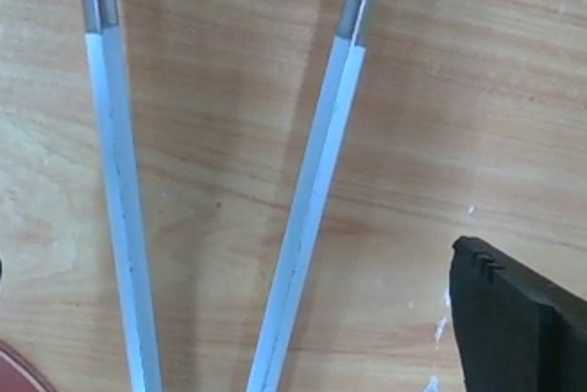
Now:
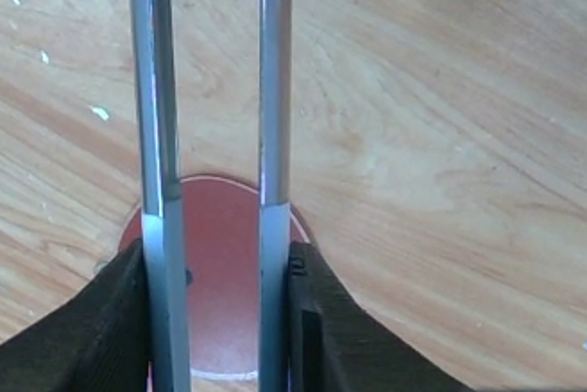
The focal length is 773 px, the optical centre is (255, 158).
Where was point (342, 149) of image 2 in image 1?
[29, 244]
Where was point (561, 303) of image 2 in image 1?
[371, 350]
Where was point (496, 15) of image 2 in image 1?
[141, 16]
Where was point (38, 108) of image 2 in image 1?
out of view
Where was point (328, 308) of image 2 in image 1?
on the gripper
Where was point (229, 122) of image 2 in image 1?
out of view
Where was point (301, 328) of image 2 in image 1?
on the gripper
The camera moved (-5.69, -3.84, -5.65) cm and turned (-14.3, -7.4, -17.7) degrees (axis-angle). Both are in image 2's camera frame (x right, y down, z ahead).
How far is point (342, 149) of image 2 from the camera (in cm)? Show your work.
Same point in image 1: (29, 244)
Lens distortion: small
Corrected for the turn = (29, 244) rotated by (14.3, 7.4, 17.7) degrees = (145, -4)
Disparity in x = 145 − 342 = -197 px
Pixels from centre = 145 − 255 = -110 px
Depth = (focal length × move right − pixels from centre × move ahead) ÷ disparity = (773 × (-5.69) − (-110) × (-5.65)) ÷ (-197) = (-4398.37 − 621.5) ÷ (-197) = -5019.87 ÷ (-197) = 25.5 cm
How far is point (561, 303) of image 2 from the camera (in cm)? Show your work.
Same point in image 1: (371, 350)
Lens distortion: small
Corrected for the turn = (371, 350) rotated by (14.3, 7.4, 17.7) degrees = (434, 199)
Disparity in x = 434 − 561 = -127 px
Pixels from centre = 434 − 255 = 179 px
Depth = (focal length × move right − pixels from centre × move ahead) ÷ disparity = (773 × (-5.69) − 179 × (-5.65)) ÷ (-127) = (-4398.37 − (-1011.35)) ÷ (-127) = -3387.02 ÷ (-127) = 26.7 cm
